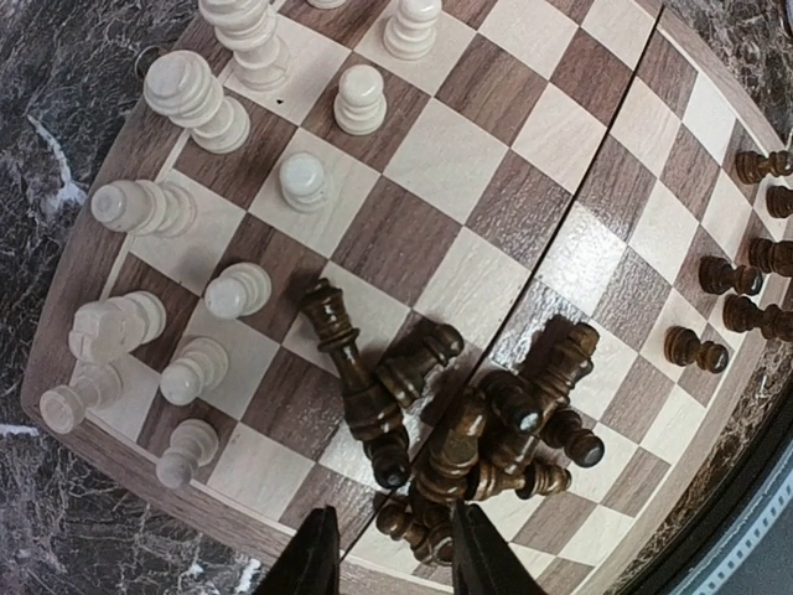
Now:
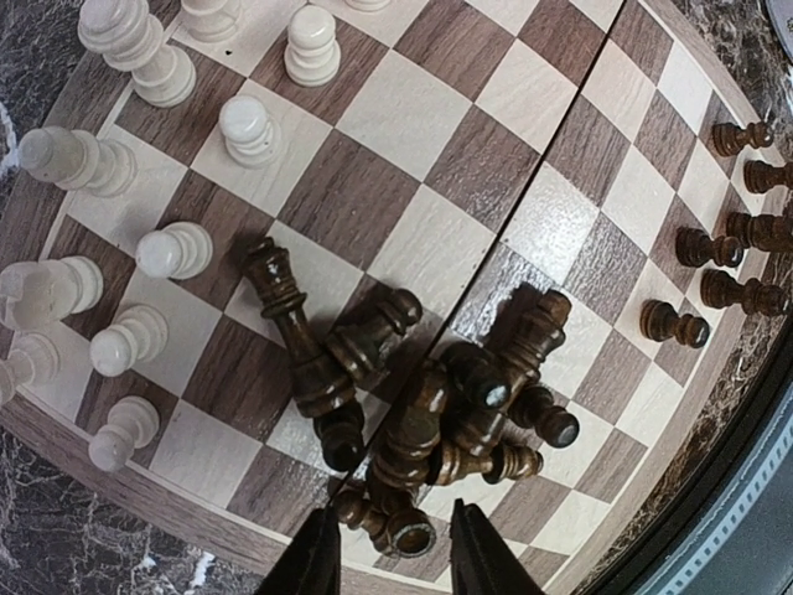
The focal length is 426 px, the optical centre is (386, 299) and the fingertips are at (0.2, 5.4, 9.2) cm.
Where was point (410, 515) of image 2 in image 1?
[451, 527]
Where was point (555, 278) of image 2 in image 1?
[585, 309]
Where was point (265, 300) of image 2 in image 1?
[322, 336]
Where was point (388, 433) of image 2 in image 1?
[431, 453]
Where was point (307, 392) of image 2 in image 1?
[360, 418]
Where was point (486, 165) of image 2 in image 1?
[522, 207]
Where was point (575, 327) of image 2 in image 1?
[603, 355]
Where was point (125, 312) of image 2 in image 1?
[189, 345]
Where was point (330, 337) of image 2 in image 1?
[380, 368]
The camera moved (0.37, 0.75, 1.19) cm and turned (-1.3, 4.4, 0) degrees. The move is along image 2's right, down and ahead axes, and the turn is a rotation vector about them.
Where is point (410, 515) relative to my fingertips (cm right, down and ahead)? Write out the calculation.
Match in image 1: (451, 527)
Lens distortion: too large to triangulate
Depth by eye: about 10.7 cm
Right of the camera: about 0.7 cm
Down from the camera: about 5.9 cm
Offset = (right, down, depth) - fingertips = (0.7, 5.9, 10.7) - (0.2, 5.4, 9.2) = (0.5, 0.5, 1.5) cm
Would closing now pinch that exact spot? maybe
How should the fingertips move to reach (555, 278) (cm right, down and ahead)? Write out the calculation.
Match in image 1: (585, 309)
Lens distortion: too large to triangulate
Depth by eye: about 13.2 cm
Right of the camera: about 5.6 cm
Down from the camera: about -0.7 cm
Offset = (right, down, depth) - fingertips = (5.6, -0.7, 13.2) - (0.2, 5.4, 9.2) = (5.4, -6.1, 4.0) cm
Would closing now pinch that exact spot? no
